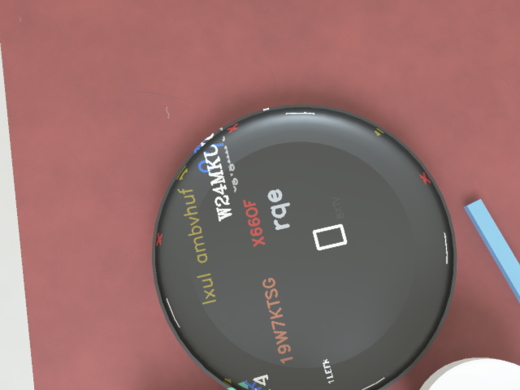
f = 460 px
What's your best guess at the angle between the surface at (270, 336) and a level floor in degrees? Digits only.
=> 0
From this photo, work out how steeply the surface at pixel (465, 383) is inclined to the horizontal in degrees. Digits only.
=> 0
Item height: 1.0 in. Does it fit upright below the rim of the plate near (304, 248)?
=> no
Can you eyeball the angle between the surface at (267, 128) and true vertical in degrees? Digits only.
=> 65
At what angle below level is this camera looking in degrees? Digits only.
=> 80
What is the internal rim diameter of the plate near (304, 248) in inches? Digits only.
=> 8.3
